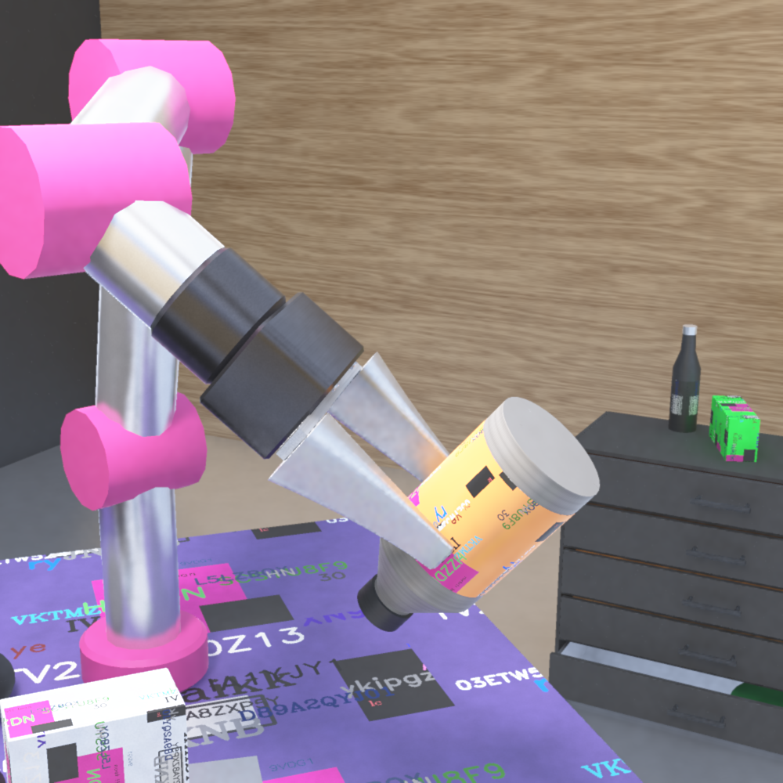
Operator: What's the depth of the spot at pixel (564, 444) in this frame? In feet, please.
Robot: 2.0 feet
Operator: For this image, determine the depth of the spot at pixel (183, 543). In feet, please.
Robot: 3.9 feet
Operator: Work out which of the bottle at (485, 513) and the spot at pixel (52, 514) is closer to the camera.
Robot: the bottle at (485, 513)
